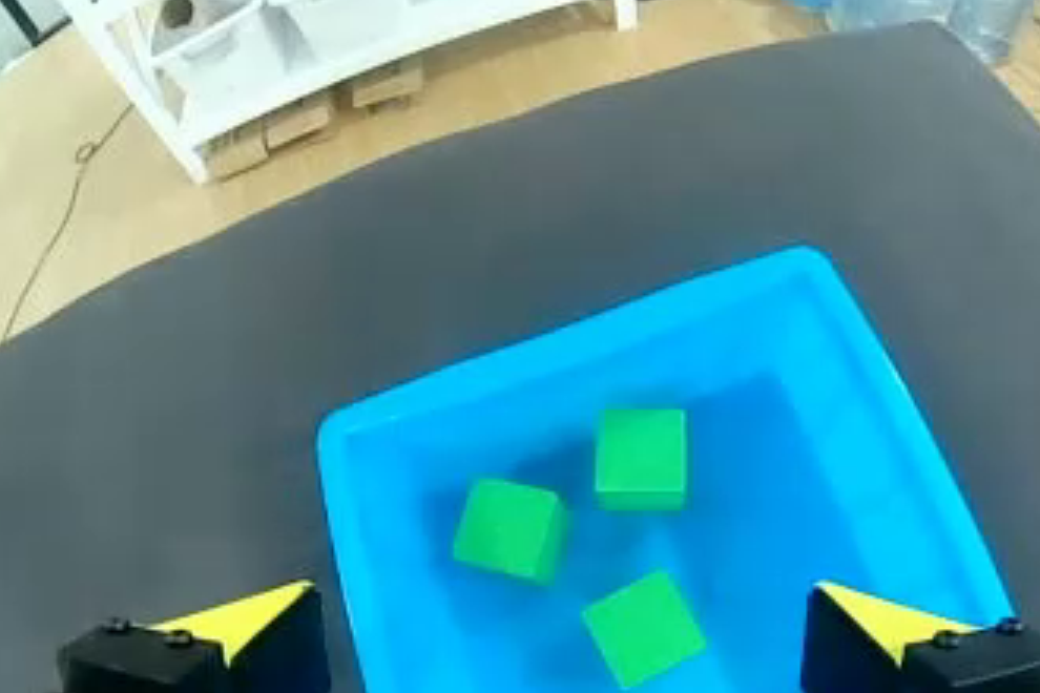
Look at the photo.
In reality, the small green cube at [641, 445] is 3 cm wide.
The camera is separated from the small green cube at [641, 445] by 22 cm.
